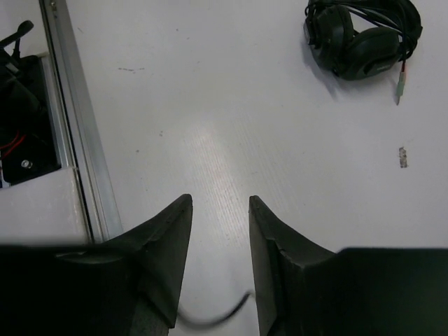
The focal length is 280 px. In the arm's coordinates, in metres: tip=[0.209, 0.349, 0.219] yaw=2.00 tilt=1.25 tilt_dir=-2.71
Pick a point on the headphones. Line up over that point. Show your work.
Headphones: at (355, 55)
Going straight down, the gripper lands at: (226, 242)
Error right in the image ~ 0.169 m
Error up in the image ~ 0.234 m
Image right, in the arm's axes = (cos(yaw), sin(yaw)) = (cos(2.00), sin(2.00)) = (-0.416, 0.909)
Image up, in the arm's axes = (-sin(yaw), cos(yaw)) = (-0.909, -0.416)
Move = error right * image right + error up * image up = 0.169 * (-0.416, 0.909) + 0.234 * (-0.909, -0.416) = (-0.283, 0.056) m
New position = tip + move = (0.209, 0.349) + (-0.283, 0.056) = (-0.074, 0.405) m
Distance to move = sqrt((-0.283)**2 + 0.056**2) = 0.288 m
Lined up already (within 0.02 m)? 0.288 >= 0.02, so no
